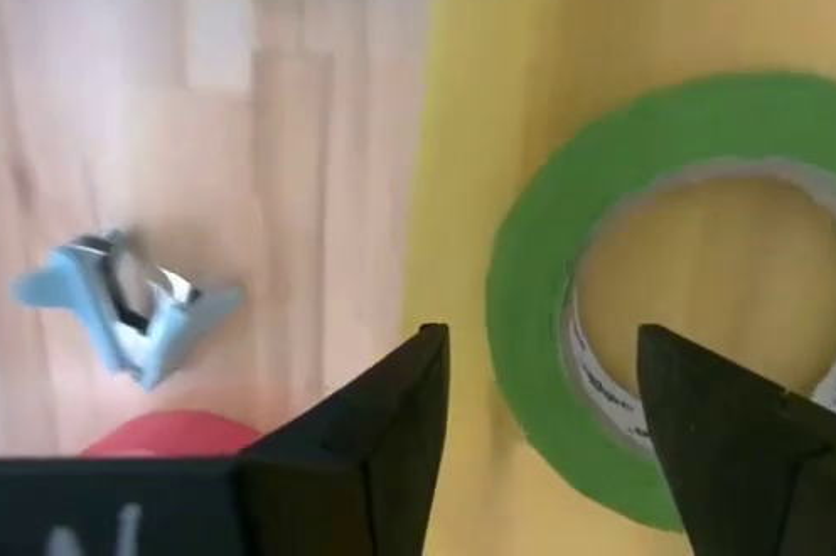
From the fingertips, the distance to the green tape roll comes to 74 millimeters.
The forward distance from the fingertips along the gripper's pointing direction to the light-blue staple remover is 57 millimeters.
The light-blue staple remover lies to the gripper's left.
